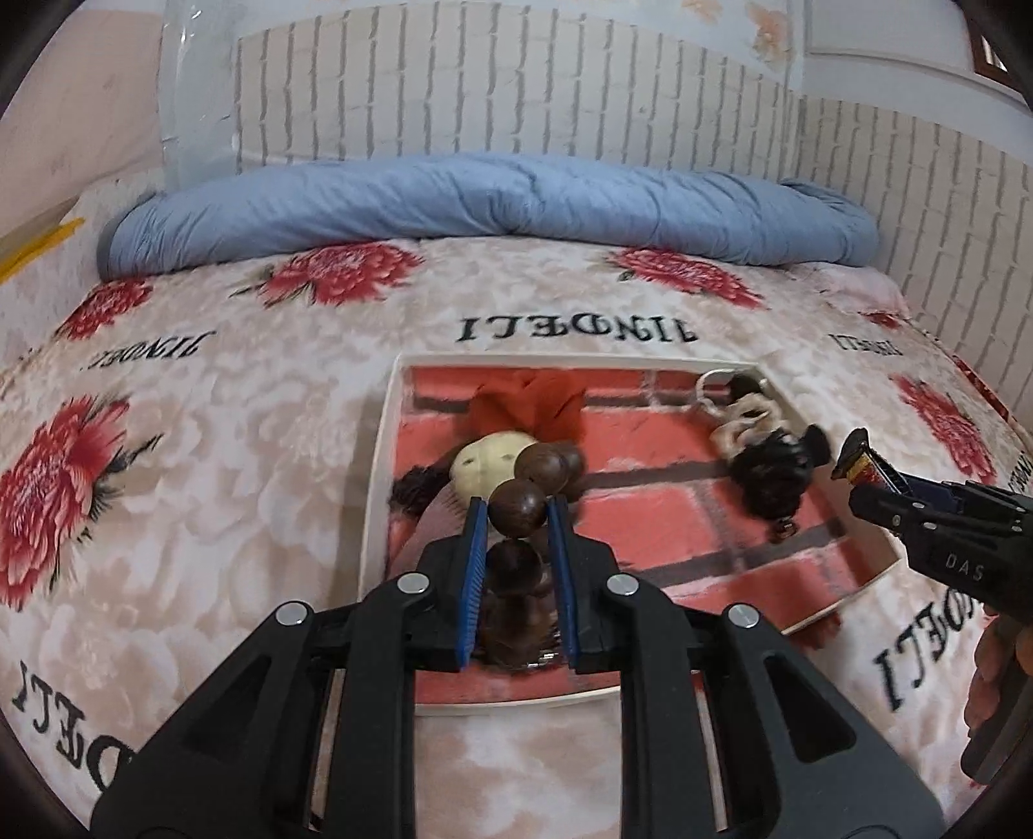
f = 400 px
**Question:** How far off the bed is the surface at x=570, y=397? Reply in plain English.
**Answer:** It's 5 cm up.

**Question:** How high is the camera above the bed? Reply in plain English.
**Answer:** It's 19 cm up.

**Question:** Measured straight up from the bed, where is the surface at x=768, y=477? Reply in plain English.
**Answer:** Its height is 2 cm.

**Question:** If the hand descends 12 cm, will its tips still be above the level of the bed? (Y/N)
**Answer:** N

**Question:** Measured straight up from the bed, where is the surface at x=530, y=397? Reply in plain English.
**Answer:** It's 5 cm up.

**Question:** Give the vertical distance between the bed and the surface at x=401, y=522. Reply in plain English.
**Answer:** It's 0 cm up.

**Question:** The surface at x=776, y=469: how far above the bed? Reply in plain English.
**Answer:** Its height is 3 cm.

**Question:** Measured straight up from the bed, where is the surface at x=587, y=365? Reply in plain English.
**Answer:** Its height is 2 cm.

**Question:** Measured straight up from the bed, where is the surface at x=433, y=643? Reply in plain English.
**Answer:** It's 11 cm up.

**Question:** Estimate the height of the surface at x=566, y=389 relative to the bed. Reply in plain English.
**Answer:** Its height is 6 cm.

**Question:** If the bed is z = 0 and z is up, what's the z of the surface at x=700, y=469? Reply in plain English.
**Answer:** It's 0 cm up.

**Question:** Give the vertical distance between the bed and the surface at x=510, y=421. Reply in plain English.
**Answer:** It's 4 cm up.

